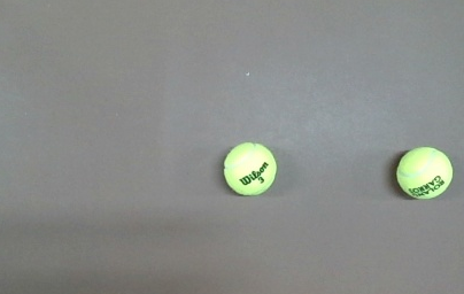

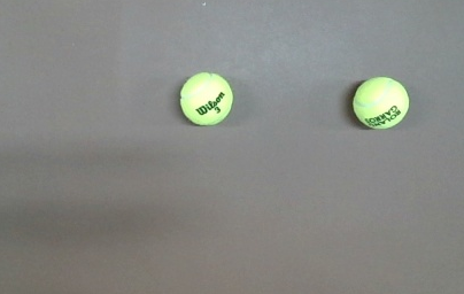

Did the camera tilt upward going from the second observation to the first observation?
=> Yes.
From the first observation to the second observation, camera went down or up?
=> Down.
